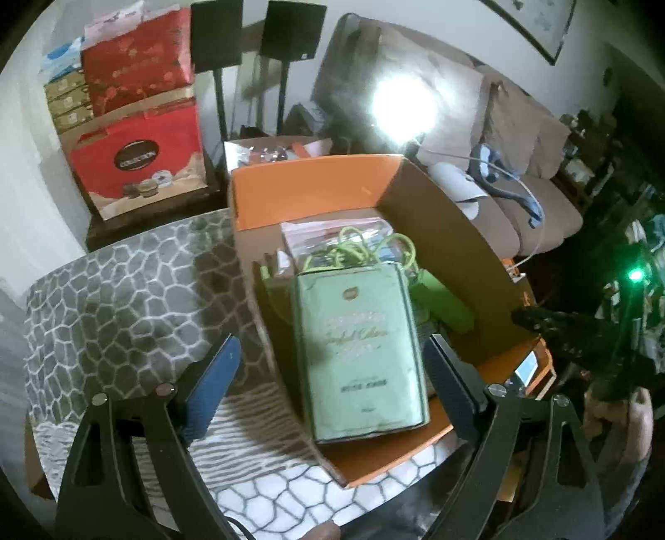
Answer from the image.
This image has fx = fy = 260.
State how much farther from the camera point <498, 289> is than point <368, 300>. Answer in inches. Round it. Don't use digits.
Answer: Three inches
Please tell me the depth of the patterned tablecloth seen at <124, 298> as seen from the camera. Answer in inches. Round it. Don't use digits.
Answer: Nine inches
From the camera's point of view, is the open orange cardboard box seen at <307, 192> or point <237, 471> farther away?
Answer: The open orange cardboard box seen at <307, 192>
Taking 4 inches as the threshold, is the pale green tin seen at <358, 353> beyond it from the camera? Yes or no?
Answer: Yes
